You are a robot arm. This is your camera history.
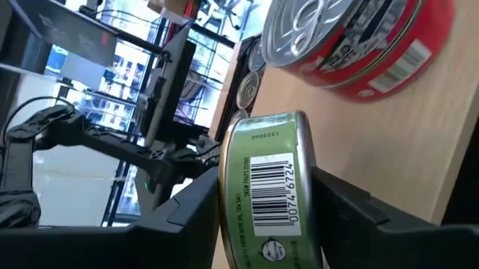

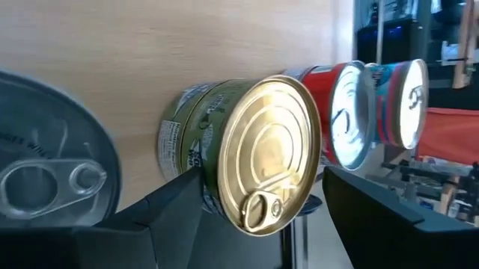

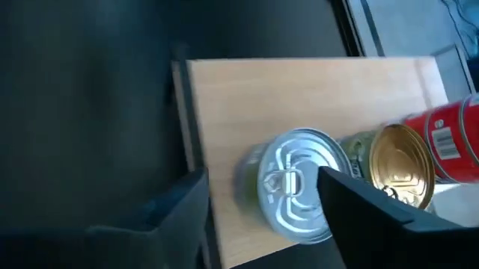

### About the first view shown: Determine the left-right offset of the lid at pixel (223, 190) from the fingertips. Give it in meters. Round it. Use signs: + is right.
-0.02

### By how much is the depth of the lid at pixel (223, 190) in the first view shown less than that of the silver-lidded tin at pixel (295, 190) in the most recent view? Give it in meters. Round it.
0.13

